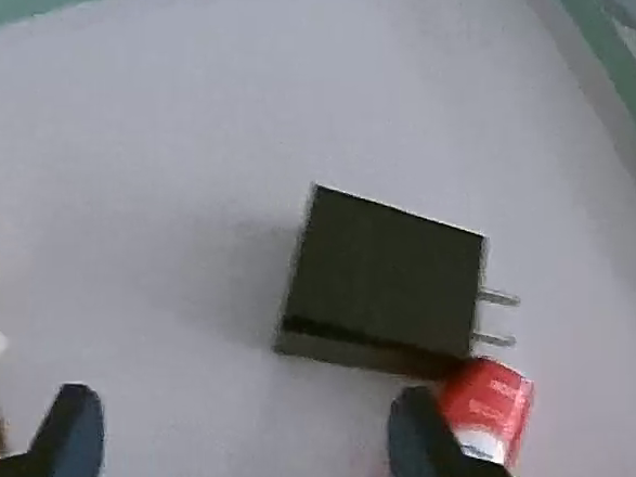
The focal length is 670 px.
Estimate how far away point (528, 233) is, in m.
0.21
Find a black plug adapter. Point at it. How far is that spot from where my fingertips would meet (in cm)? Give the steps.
Where the fingertips would meet: at (244, 408), depth: about 12.9 cm
Black plug adapter: at (386, 285), depth: about 17.1 cm
Ahead = object depth - fingertip depth = 17.1 - 12.9 = 4.2 cm
Right of the fingertips: about 3.7 cm
Down from the fingertips: about -2.1 cm
Total distance = sqrt(ahead^2 + right^2 + down^2) = sqrt(4.2^2 + 3.7^2 + (-2.1)^2) = 6.0 cm
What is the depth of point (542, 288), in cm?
19.8
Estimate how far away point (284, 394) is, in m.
0.19
